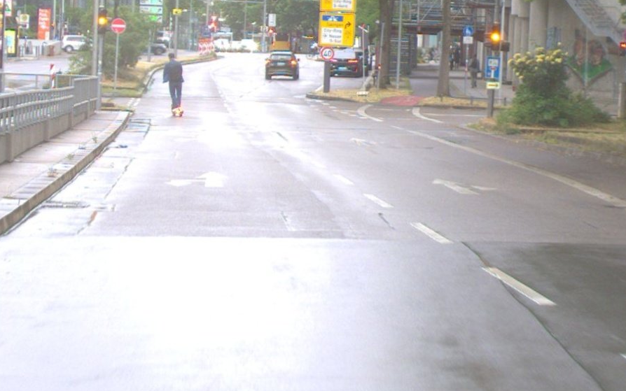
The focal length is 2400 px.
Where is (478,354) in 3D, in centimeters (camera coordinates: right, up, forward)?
(93, -88, 1349)

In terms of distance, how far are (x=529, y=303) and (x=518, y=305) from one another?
32 cm

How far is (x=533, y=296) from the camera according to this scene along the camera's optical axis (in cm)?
1665

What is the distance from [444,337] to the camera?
558 inches

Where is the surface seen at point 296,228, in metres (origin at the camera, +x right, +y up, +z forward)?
(-0.16, -0.32, 23.93)

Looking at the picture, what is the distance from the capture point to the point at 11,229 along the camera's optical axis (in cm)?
2170

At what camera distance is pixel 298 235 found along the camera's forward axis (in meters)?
22.8

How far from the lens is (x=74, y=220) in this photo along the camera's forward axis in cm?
2453

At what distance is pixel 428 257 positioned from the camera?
20225mm

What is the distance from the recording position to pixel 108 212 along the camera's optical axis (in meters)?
25.9

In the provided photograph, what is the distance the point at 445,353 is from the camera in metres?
13.4

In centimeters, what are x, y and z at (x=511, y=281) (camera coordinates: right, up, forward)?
(149, -64, 1803)

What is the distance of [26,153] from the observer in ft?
114
